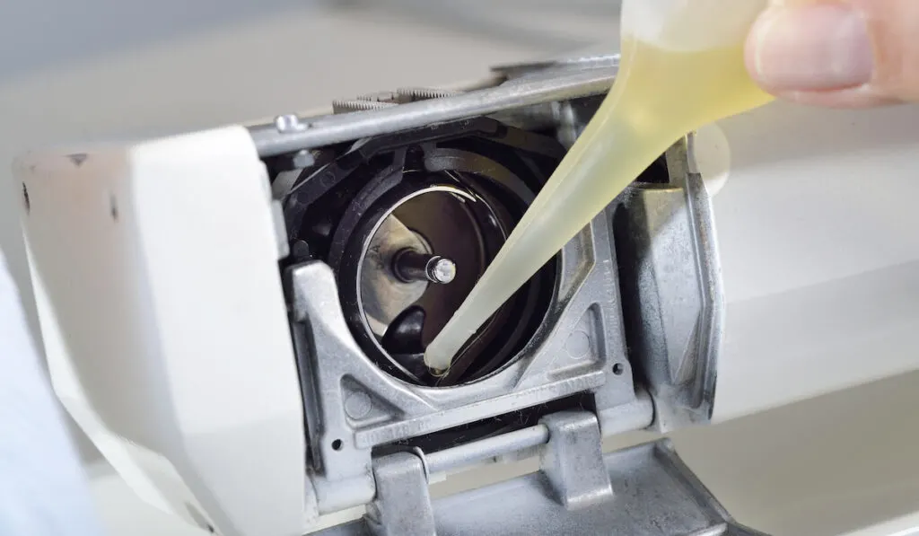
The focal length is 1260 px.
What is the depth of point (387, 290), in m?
0.221
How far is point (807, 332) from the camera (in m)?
0.205
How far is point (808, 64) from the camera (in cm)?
15.2
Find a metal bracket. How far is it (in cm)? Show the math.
Pixel: (575, 460)
Opposite edges: (564, 412), (585, 505)
Size in the image = sqrt((585 - 564)^2 + (505 - 412)^2) = 95 px
Real size: about 1.6 cm
Distance = focal length * real size / size in the image = 1260 * 1.6 / 95 = 21.2 cm
